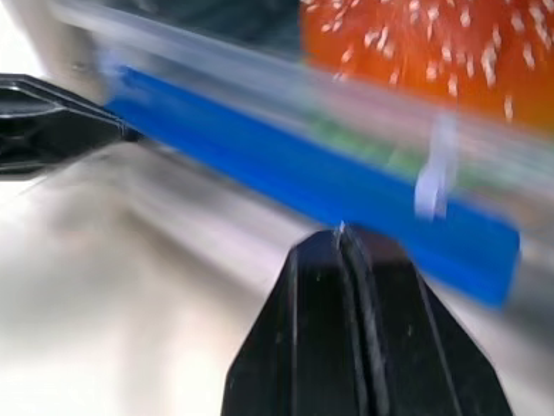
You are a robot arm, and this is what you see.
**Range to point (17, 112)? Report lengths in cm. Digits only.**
16.4

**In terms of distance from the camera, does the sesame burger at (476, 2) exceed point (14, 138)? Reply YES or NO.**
NO.

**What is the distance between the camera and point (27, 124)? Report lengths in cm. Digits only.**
16.7

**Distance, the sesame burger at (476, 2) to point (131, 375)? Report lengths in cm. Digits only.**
16.7

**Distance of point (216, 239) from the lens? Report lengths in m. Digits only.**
0.208

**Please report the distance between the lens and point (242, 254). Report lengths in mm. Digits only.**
201

